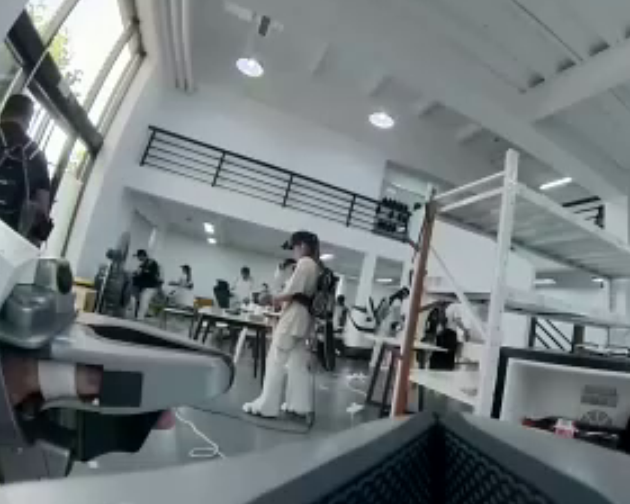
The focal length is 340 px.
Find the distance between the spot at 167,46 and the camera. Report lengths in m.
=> 5.73 metres
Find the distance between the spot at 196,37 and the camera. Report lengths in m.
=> 5.34 metres
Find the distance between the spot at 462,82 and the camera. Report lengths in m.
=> 1.73 metres
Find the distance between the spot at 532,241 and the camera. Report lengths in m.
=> 1.70 metres
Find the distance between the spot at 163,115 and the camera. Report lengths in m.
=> 6.44 metres
